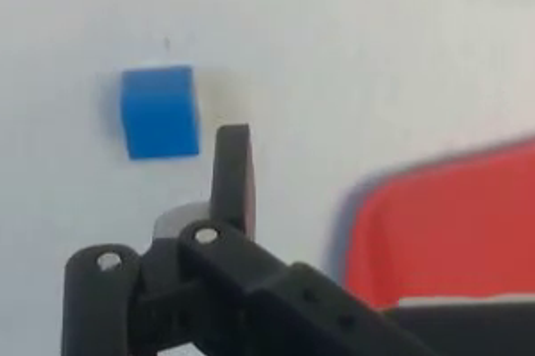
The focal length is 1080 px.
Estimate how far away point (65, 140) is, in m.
0.481
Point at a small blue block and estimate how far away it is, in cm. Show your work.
Position in the image: (160, 102)
Endpoints: (154, 68), (162, 155)
Size in pixels = √((162 − 154)² + (155 − 68)²) = 87 px
Real size ≈ 3.8 cm
Distance from the camera = focal length × real size ÷ size in pixels = 1080 × 3.8 ÷ 87 = 47.2 cm
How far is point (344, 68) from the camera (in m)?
0.467
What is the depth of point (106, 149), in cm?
48.6
